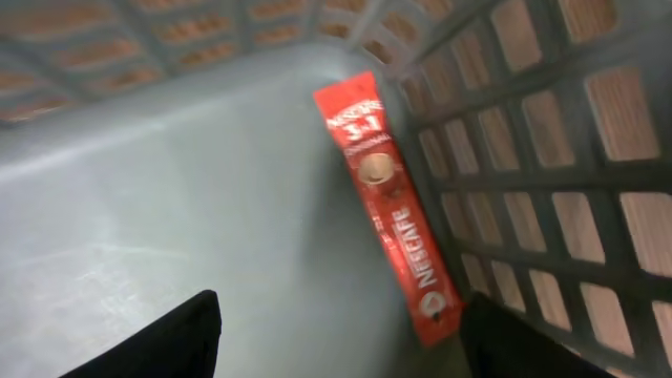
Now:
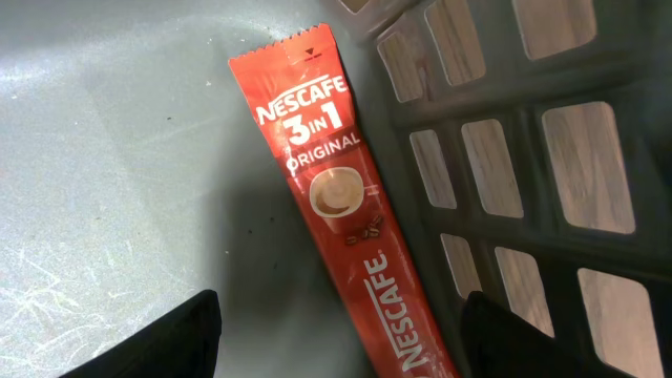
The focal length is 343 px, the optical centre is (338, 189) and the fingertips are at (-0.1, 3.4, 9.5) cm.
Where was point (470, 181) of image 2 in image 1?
[453, 159]
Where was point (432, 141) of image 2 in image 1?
[431, 136]
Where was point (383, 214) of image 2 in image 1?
[404, 182]
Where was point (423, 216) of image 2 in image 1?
[430, 183]
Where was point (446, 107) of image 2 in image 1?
[437, 117]
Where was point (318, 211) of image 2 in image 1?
[364, 180]
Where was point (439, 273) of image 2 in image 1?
[441, 219]
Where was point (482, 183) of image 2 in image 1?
[458, 157]
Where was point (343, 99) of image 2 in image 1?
[379, 113]
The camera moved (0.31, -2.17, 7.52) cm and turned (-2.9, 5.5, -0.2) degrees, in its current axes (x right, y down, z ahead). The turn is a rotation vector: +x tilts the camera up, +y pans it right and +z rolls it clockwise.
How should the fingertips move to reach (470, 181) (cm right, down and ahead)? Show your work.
Same point in image 1: (453, 159)
Lens distortion: small
Corrected for the turn = (453, 159) rotated by (2.9, -5.5, 0.2) degrees = (418, 143)
Shift in x = 418 − 470 = -52 px
Pixels from centre = 418 − 338 = 80 px
Depth = (focal length × move right − pixels from centre × move ahead) / shift = (343 × 0.31 − 80 × 7.52) / (-52) = (106.33 − 601.6) / (-52) = -495.27 / (-52) = 9.5 cm
Right of the camera = (x − centre x) × depth / focal length = (470 − 338) × 9.5 / 343 = 3.7 cm
Down from the camera = (y − centre y) × depth / focal length = (181 − 189) × 9.5 / 343 = -0.2 cm
From the fingertips = (right, down, depth) − fingertips = (3.7, -0.2, 9.5) − (-0.1, 3.4, 9.5) = (3.8, -3.6, 0.0) cm
Between the fingers? no
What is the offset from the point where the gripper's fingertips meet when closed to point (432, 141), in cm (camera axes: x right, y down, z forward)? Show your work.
Same point in image 1: (431, 136)
Lens distortion: small
Corrected for the turn = (431, 136) rotated by (2.9, -5.5, 0.2) degrees = (397, 120)
Shift in x = 397 − 432 = -35 px
Pixels from centre = 397 − 338 = 59 px
Depth = (focal length × move right − pixels from centre × move ahead) / shift = (343 × 0.31 − 59 × 7.52) / (-35) = (106.33 − 443.68) / (-35) = -337.35 / (-35) = 9.6 cm
Right of the camera = (x − centre x) × depth / focal length = (432 − 338) × 9.6 / 343 = 2.6 cm
Down from the camera = (y − centre y) × depth / focal length = (141 − 189) × 9.6 / 343 = -1.3 cm
From the fingertips = (right, down, depth) − fingertips = (2.6, -1.3, 9.6) − (-0.1, 3.4, 9.5) = (2.7, -4.7, 0.1) cm
Between the fingers? no
